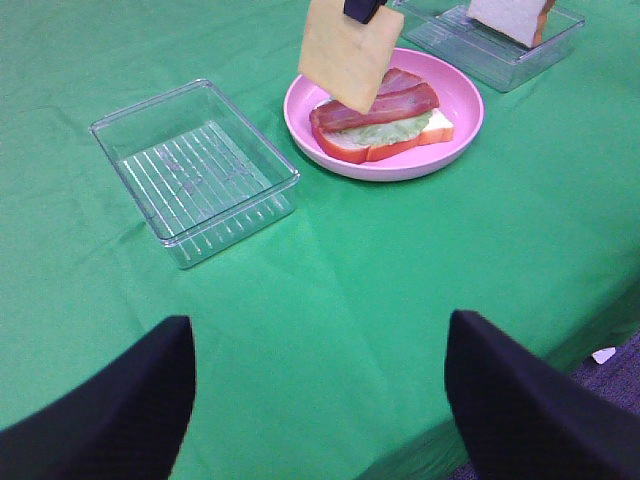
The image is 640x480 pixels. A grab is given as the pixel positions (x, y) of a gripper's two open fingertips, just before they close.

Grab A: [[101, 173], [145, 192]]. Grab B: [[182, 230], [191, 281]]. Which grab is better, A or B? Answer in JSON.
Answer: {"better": "B", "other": "slips"}

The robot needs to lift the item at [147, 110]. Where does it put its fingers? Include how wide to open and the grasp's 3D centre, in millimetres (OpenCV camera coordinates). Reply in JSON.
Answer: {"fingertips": [[118, 228], [163, 198]], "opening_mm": 48, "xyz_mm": [-162, -5, 454]}

